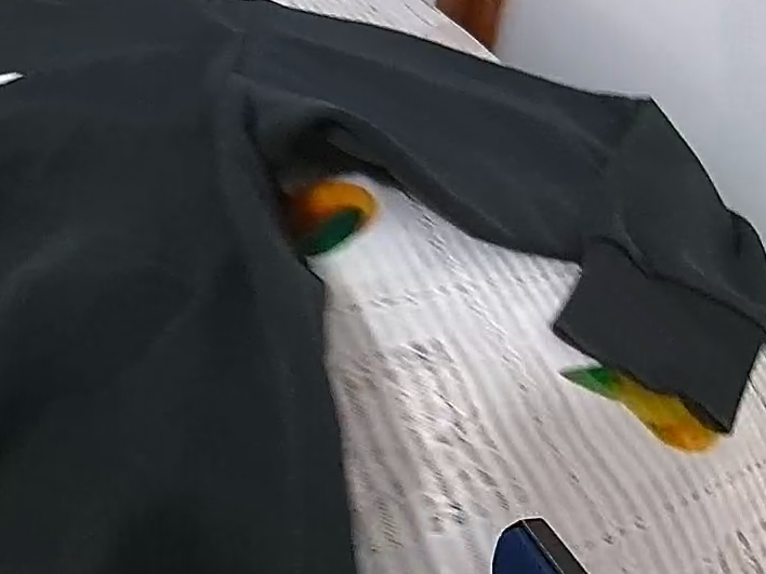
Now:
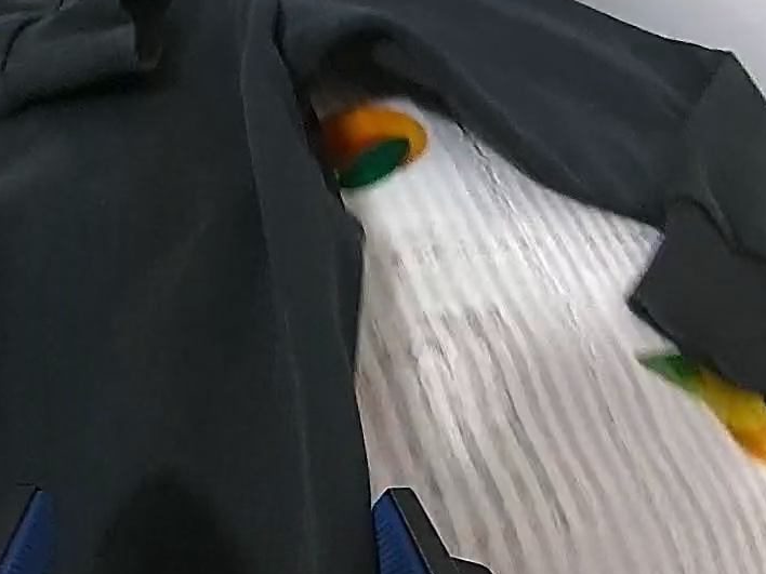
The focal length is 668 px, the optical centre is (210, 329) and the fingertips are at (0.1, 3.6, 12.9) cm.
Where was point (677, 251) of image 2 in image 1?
[596, 282]
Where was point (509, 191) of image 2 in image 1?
[448, 246]
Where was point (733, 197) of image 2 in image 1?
[647, 230]
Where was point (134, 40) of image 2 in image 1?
[122, 132]
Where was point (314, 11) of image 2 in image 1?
[278, 105]
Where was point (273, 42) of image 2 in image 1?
[244, 133]
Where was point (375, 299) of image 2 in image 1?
[339, 340]
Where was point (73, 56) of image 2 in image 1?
[65, 148]
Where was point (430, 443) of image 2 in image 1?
[389, 451]
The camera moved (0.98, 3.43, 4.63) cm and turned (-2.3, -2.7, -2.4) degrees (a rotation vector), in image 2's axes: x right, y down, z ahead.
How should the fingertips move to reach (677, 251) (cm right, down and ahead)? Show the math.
Same point in image 1: (596, 282)
Lens distortion: too large to triangulate
Depth ≈ 19.5 cm
Right of the camera ≈ 16.7 cm
Down from the camera ≈ -2.8 cm
From the fingertips = (right, down, depth) - fingertips = (16.7, -2.8, 19.5) - (0.1, 3.6, 12.9) = (16.6, -6.4, 6.6) cm
Is that point where the fingertips would close? no
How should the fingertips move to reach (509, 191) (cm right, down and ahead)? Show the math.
Same point in image 1: (448, 246)
Lens distortion: too large to triangulate
Depth ≈ 24.0 cm
Right of the camera ≈ 11.7 cm
Down from the camera ≈ -5.4 cm
From the fingertips = (right, down, depth) - fingertips = (11.7, -5.4, 24.0) - (0.1, 3.6, 12.9) = (11.6, -9.0, 11.1) cm
Is that point where the fingertips would close? no
